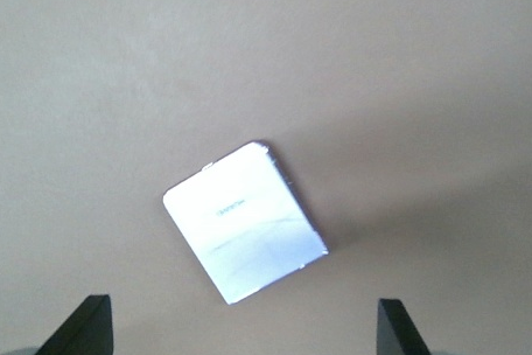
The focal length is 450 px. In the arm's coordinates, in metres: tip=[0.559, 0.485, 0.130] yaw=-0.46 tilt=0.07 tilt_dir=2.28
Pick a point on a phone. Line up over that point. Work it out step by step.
Phone: at (244, 222)
Spot straight below the gripper: (271, 223)
Offset right in the picture ≈ -0.017 m
Offset up in the picture ≈ 0.001 m
Picture right, in the arm's axes = (cos(yaw), sin(yaw)) = (cos(-0.46), sin(-0.46)) = (0.896, -0.444)
Picture up, in the arm's axes = (-sin(yaw), cos(yaw)) = (0.444, 0.896)
Move = offset right * picture right + offset up * picture up = -0.017 * (0.896, -0.444) + 0.001 * (0.444, 0.896) = (-0.015, 0.008) m
New position = tip + move = (0.559, 0.485) + (-0.015, 0.008) = (0.544, 0.493) m
Distance to move = sqrt((-0.015)^2 + 0.008^2) = 0.017 m
Lined up to begin with (within 0.02 m)? 0.017 < 0.02, so yes
